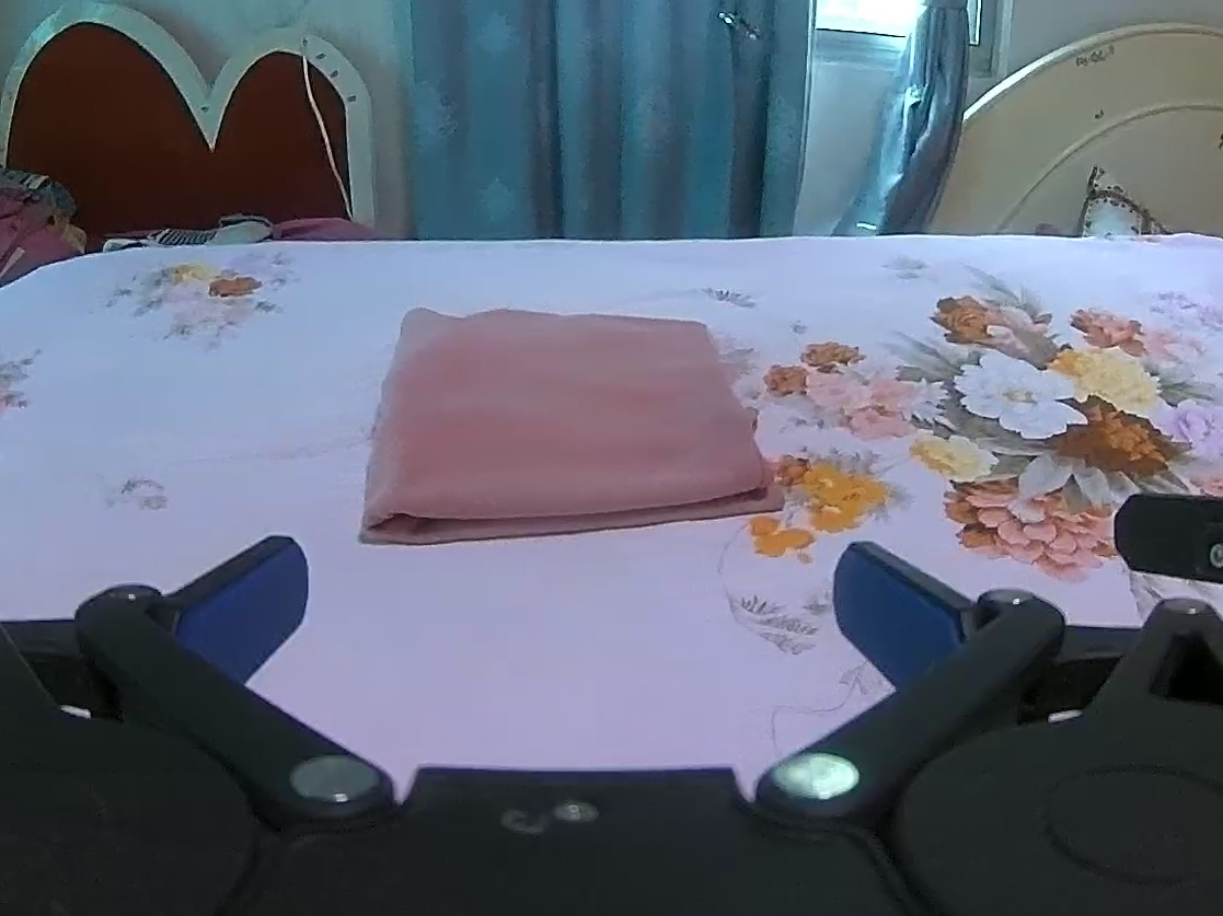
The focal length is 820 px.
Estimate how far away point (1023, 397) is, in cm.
60.1
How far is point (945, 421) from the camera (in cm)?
56.7
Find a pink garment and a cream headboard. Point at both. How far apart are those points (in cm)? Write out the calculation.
Pink garment: pixel (514, 421), depth ~ 50.8 cm
Cream headboard: pixel (1207, 125), depth ~ 154.1 cm
Difference in the image plane ~ 173.8 cm
Depth difference = 154.1 - 50.8 = 103.3 cm
Distance = sqrt(difference in the image plane**2 + depth difference**2) = sqrt(173.8**2 + 103.3**2) = 202.2 cm
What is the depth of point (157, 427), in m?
0.54
